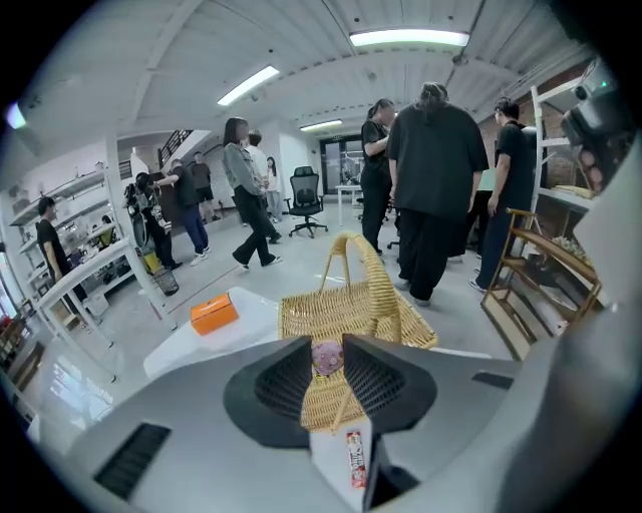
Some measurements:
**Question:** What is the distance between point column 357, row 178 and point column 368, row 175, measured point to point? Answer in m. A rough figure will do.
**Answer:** 1.30 meters

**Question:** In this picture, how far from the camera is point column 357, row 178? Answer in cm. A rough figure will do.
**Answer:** 235 centimeters

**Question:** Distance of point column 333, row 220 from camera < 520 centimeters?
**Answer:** yes

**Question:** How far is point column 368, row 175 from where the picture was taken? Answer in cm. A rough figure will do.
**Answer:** 122 centimeters

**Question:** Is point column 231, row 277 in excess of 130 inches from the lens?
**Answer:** no

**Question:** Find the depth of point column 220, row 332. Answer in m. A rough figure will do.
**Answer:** 0.41 meters

